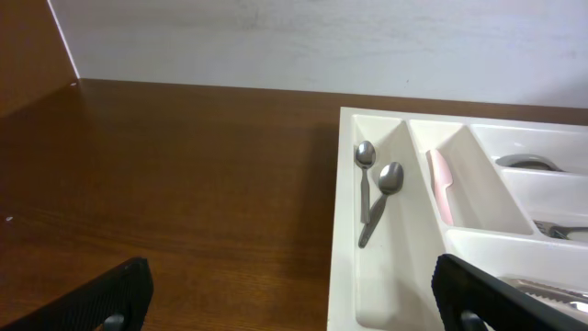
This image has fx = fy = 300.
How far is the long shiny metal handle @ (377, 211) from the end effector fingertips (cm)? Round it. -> Around 26 cm to the long shiny metal handle @ (377, 211).
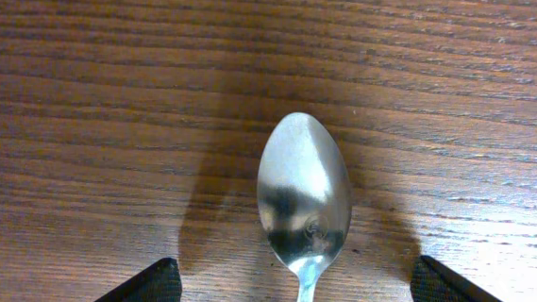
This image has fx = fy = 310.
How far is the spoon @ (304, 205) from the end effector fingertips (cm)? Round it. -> Around 3 cm to the spoon @ (304, 205).
